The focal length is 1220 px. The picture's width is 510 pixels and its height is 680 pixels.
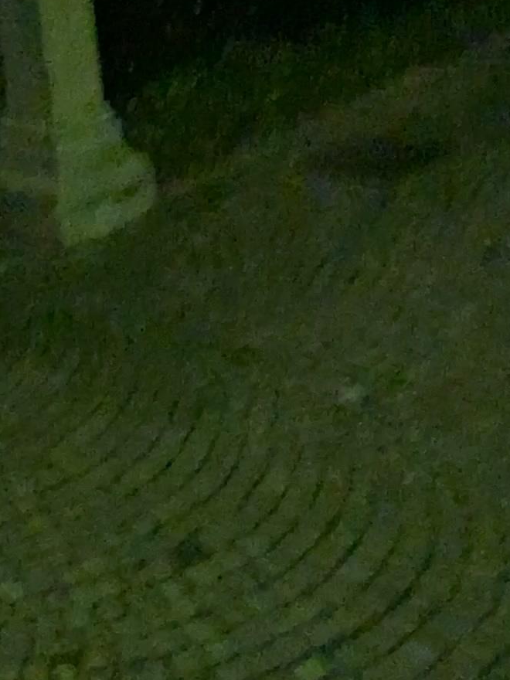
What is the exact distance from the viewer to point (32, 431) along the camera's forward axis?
4299 mm

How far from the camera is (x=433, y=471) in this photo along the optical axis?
12.7ft

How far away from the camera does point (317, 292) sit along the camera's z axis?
4833 millimetres

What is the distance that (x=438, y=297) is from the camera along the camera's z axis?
4.68m

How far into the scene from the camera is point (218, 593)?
3.32 meters

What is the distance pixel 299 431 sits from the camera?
4127 mm

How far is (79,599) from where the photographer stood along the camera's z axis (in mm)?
3359
